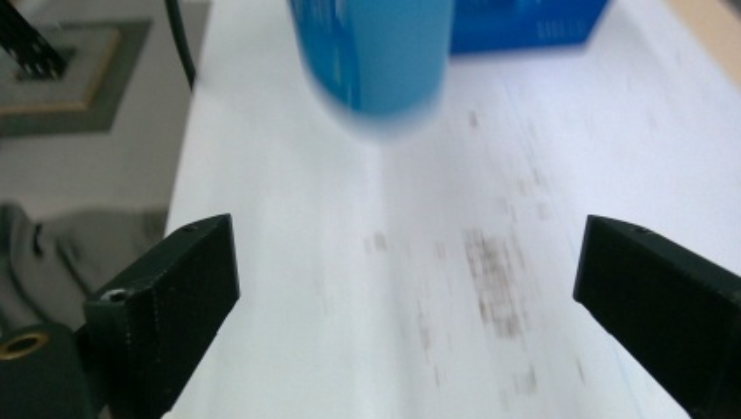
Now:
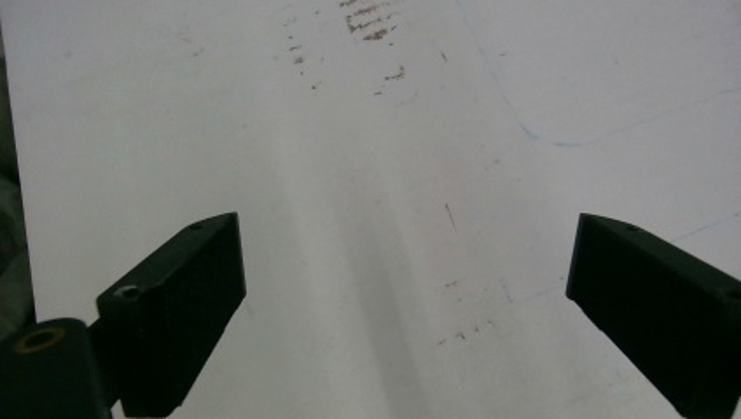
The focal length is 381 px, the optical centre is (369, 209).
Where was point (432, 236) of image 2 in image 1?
out of view
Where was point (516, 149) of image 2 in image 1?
out of view
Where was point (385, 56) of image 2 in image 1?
[515, 357]
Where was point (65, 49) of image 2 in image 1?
hidden
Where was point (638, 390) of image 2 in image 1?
out of view
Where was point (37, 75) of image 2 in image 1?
hidden
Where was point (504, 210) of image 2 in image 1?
out of view
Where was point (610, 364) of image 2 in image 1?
out of view
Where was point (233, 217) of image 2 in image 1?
on the gripper
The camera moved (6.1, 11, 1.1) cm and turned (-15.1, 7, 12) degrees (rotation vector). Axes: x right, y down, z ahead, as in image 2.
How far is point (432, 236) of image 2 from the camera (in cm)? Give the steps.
In image 1: out of view, so can't triangulate
Depth ≈ 21.8 cm
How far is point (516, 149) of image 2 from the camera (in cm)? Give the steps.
In image 1: out of view, so can't triangulate
Depth ≈ 23.2 cm
